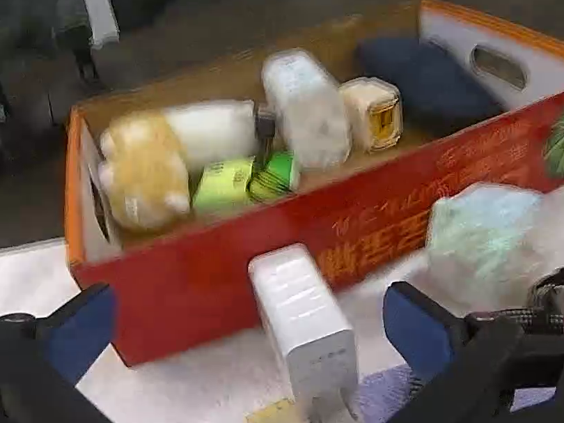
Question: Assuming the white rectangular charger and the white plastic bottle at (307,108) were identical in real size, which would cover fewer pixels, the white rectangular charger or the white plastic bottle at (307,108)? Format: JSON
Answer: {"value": "the white plastic bottle"}

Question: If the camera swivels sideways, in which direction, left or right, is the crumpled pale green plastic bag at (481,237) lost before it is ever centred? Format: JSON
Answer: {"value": "left"}

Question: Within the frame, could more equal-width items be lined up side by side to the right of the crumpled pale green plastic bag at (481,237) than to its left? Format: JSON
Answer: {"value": "no"}

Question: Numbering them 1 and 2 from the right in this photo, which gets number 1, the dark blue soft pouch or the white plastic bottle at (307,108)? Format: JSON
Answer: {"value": "the dark blue soft pouch"}

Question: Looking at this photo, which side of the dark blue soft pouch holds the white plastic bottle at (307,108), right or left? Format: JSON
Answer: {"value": "left"}

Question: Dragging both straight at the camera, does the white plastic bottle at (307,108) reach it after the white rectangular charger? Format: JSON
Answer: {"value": "yes"}

